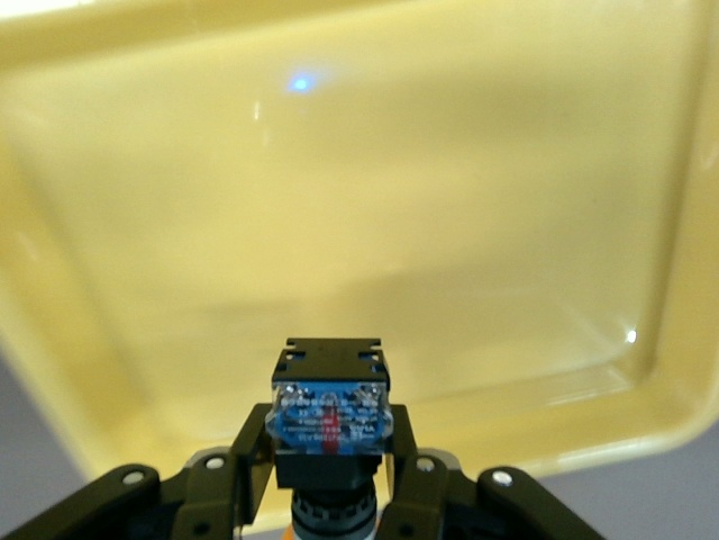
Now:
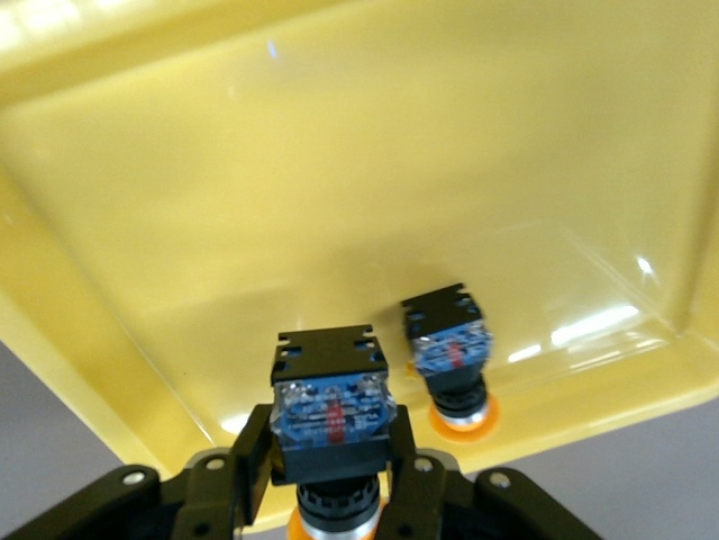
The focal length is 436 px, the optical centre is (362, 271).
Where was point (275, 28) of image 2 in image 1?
[263, 23]
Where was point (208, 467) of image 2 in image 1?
on the gripper
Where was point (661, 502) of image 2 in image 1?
out of view
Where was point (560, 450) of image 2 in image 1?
hidden
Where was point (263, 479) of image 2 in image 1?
on the gripper
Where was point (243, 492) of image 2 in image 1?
on the gripper
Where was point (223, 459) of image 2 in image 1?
on the gripper
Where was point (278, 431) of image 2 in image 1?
moved
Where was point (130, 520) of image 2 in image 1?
on the gripper
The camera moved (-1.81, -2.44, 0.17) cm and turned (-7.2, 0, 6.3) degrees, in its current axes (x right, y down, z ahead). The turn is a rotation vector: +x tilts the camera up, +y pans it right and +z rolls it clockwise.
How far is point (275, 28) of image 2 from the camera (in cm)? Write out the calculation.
Match in image 1: (263, 23)
Lens distortion: small
Corrected for the turn = (263, 23) rotated by (7.2, 0, -6.3) degrees = (223, -41)
Disparity in y = -41 - 28 = -69 px
Pixels from centre = -41 - 271 = -312 px
Depth = (focal length · move down - pixels from centre · move ahead) / disparity = (436 · (-2.44) - (-312) · 0.17) / (-69) = (-1063.84 - (-53.04)) / (-69) = -1010.8 / (-69) = 14.6 cm
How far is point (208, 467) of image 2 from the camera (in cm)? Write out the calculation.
Match in image 1: it moves with the camera, so can't triangulate
Depth by eye ≈ 11.5 cm
